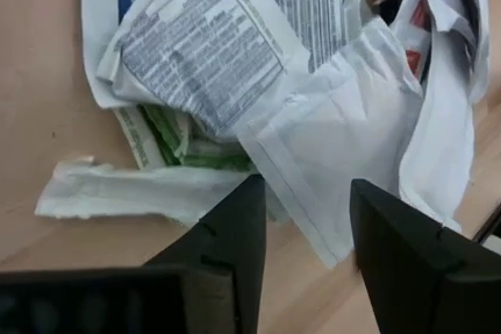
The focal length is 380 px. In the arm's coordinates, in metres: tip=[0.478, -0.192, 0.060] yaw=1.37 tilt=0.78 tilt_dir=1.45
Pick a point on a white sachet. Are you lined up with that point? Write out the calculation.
White sachet: pixel (338, 136)
Spot straight below the gripper: (306, 190)
Error right in the image ≈ 0.013 m
Error up in the image ≈ 0.014 m
Image right, in the arm's axes = (cos(yaw), sin(yaw)) = (cos(1.37), sin(1.37)) = (0.199, 0.980)
Image up, in the arm's axes = (-sin(yaw), cos(yaw)) = (-0.980, 0.199)
Move = error right · image right + error up · image up = 0.013 · (0.199, 0.980) + 0.014 · (-0.980, 0.199) = (-0.011, 0.016) m
Goal = tip + move = (0.478, -0.192) + (-0.011, 0.016) = (0.467, -0.176) m
Length of the move = √((-0.011)² + 0.016²) = 0.019 m
Lined up (within 0.02 m)? 0.019 < 0.02, so yes
